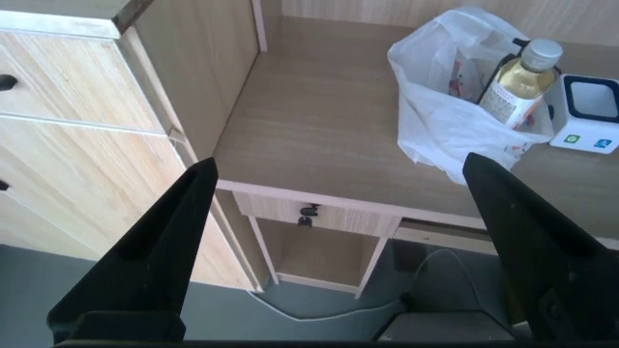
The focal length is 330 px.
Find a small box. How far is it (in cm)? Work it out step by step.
Location: (581, 98)
Endpoints: (581, 76), (581, 149)
Size in pixels = 149 - 76 = 73 px
Physical size ≈ 11.6 cm
Distance from the camera = focal length · physical size / size in pixels = 330 · 11.6 / 73 = 52.4 cm
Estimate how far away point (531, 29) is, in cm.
66.0
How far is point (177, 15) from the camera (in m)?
0.355
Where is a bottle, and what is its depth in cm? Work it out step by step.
Location: (523, 80)
Endpoints: (505, 65), (544, 93)
Size in pixels = √((544 - 505)² + (93 - 65)²) = 48 px
Physical size ≈ 6.0 cm
Distance from the camera = focal length · physical size / size in pixels = 330 · 6.0 / 48 = 41.2 cm
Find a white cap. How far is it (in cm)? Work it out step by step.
Location: (543, 52)
Endpoints: (542, 39), (542, 71)
Size in pixels = 71 - 39 = 32 px
Physical size ≈ 3.9 cm
Distance from the camera = focal length · physical size / size in pixels = 330 · 3.9 / 32 = 40.2 cm
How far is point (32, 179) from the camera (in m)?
0.565
